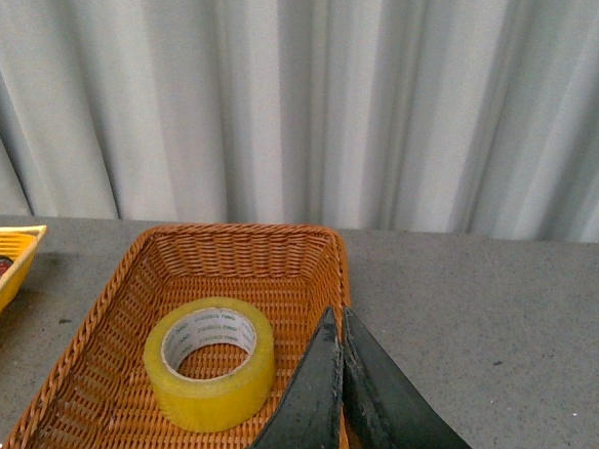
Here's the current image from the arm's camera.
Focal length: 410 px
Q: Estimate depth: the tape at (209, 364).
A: 39.7 cm.
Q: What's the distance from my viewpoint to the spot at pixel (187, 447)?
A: 32.6 cm.
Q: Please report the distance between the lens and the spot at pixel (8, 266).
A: 47.4 cm.
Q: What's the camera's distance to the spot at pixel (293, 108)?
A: 54.6 cm.
